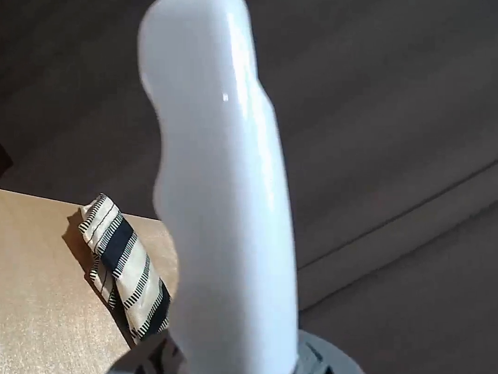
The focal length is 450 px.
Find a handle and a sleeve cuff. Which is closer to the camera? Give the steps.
Handle: pixel (229, 201), depth ≈ 8.6 cm
Sleeve cuff: pixel (124, 266), depth ≈ 29.0 cm
Depths: 8.6 < 29.0
Answer: handle
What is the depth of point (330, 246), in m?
1.032
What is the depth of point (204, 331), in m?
0.091
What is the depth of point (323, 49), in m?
1.101
